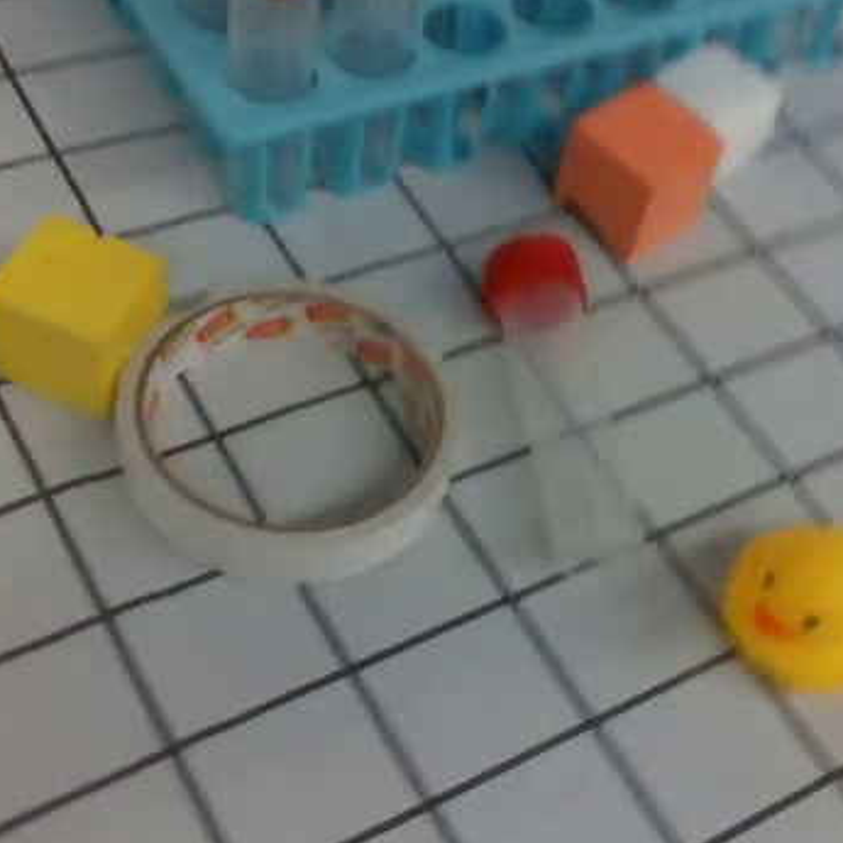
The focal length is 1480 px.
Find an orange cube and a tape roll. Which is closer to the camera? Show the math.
Orange cube: pixel (636, 174), depth ~ 45.0 cm
Tape roll: pixel (223, 541), depth ~ 37.7 cm
Comparison: 37.7 < 45.0
Closer to the camera: tape roll
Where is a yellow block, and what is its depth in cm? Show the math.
Pixel: (72, 299)
Edge pixels: (32, 389), (100, 238)
Size in the image = sqrt((100 - 32)**2 + (389 - 238)**2) = 166 px
Actual size ~ 4.6 cm
Depth = focal length * actual size / size in the image = 1480 * 4.6 / 166 = 41.0 cm
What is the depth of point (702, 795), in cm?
36.9
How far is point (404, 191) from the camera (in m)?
0.483
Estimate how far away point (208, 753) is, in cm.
35.7
